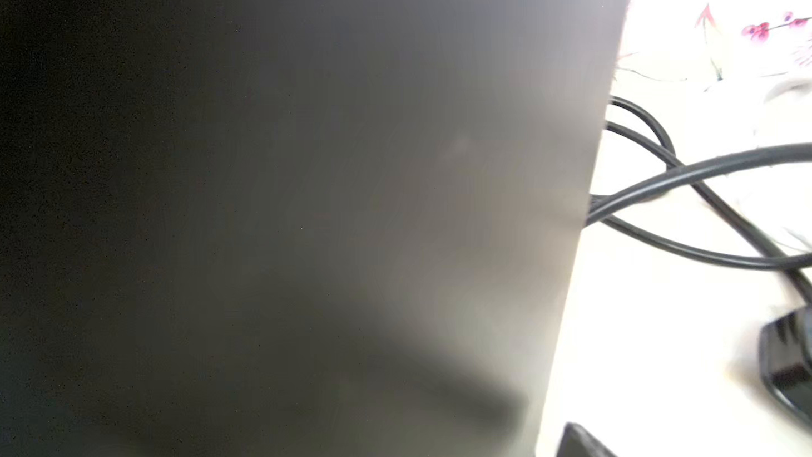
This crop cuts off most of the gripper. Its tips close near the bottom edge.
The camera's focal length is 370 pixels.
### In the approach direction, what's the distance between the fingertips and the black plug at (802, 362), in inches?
2.0 inches

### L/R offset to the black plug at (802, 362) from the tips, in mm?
Right by 173 millimetres

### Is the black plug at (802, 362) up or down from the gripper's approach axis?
Down

